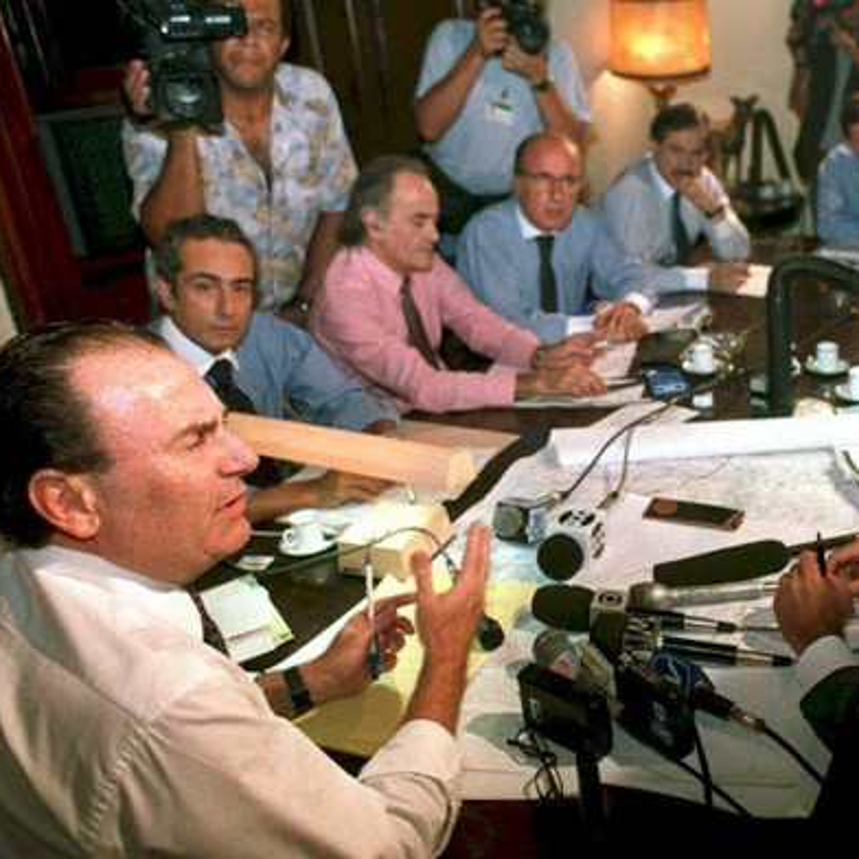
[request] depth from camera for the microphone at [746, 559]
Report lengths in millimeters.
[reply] Approximately 1674 mm.
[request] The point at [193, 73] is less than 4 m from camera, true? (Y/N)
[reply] Y
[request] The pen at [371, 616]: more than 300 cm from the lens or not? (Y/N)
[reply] N
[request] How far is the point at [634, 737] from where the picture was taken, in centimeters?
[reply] It's roughly 145.6 cm from the lens.
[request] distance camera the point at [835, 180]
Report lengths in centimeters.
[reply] 363.7 cm, roughly.
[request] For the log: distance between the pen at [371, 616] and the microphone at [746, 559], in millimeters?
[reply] I get 480 mm.
